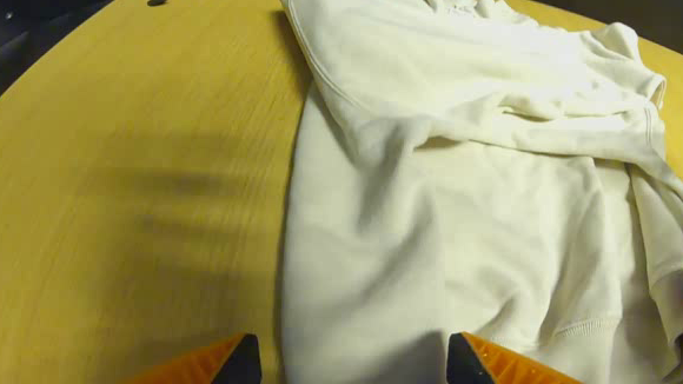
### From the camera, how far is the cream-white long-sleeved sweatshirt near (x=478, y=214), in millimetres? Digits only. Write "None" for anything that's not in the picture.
207

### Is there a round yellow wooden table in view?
yep

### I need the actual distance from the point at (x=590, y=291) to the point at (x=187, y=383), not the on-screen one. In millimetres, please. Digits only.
194

